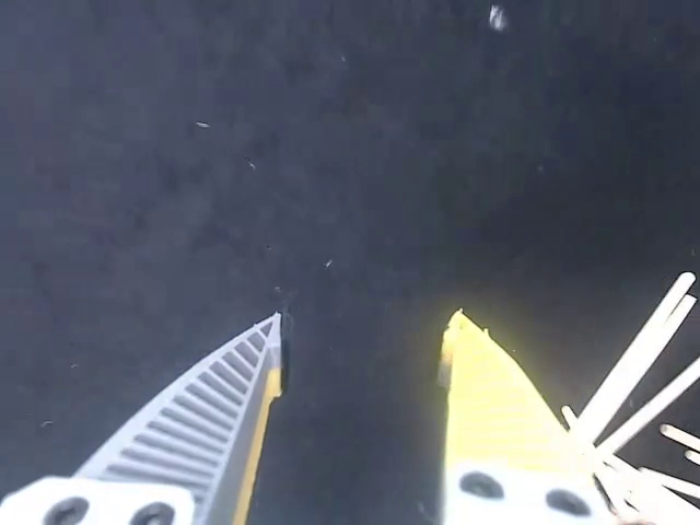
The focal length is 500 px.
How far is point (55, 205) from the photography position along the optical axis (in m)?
0.214

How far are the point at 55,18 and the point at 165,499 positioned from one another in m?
0.198

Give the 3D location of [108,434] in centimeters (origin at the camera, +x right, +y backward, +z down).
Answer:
(-11.2, -24.5, 8.8)

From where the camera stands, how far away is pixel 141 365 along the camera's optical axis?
0.234 m

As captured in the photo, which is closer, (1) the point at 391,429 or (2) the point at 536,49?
(2) the point at 536,49

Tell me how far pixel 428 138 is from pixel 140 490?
6.68 inches

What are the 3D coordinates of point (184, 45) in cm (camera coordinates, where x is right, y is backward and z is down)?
(-6.0, -19.7, -8.3)

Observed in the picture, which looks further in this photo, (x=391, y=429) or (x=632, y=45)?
(x=391, y=429)

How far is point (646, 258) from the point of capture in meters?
0.219

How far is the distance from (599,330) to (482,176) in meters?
0.091

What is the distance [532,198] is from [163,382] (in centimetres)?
18.6

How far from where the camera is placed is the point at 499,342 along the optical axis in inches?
8.99

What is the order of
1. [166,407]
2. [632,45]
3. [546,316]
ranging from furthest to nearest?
[546,316], [632,45], [166,407]

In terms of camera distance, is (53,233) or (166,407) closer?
(166,407)

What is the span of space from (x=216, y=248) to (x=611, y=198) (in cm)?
17.1

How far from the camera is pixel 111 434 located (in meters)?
0.245

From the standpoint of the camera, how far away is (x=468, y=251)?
0.217 m

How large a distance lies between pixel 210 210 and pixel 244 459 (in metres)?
0.139

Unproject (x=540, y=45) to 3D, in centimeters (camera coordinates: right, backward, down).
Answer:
(8.0, -19.7, -8.3)

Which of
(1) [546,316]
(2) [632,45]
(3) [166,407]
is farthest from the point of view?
(1) [546,316]

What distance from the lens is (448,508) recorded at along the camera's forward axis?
0.072m

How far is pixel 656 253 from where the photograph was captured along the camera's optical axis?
218 millimetres

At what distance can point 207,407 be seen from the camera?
0.307ft
